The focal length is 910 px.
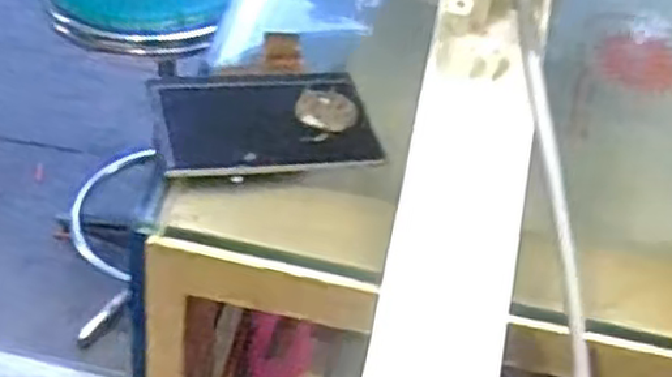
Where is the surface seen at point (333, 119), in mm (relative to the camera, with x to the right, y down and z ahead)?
(-1, -33, 443)

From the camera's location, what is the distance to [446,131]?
0.39 m

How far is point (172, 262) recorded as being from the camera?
0.40 metres

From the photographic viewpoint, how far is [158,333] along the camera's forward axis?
428 mm

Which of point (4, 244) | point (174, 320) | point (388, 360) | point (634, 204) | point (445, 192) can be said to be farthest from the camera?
point (4, 244)

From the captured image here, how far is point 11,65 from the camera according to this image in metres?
1.68

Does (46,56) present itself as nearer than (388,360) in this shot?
No

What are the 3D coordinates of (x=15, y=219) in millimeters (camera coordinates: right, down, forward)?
(-625, 61, 1735)

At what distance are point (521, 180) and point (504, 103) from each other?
38 millimetres

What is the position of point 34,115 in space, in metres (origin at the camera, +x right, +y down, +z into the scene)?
(-0.588, -0.143, 1.745)

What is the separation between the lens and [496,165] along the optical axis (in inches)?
14.92

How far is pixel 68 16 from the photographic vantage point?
1.23m

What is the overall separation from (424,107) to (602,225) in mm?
265

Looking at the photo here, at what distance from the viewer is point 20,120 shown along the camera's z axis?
172.5 centimetres

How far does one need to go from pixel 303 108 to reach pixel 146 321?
12.7 centimetres

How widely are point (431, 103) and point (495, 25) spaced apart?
0.224 ft

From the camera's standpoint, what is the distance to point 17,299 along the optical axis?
5.548 feet

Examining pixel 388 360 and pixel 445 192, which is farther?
pixel 445 192

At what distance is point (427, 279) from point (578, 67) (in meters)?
0.33

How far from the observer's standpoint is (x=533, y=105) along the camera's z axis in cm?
39.0

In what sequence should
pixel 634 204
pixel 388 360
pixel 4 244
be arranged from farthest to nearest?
pixel 4 244 > pixel 634 204 > pixel 388 360

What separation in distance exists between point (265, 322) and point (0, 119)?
1.18m

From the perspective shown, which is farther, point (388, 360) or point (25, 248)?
point (25, 248)
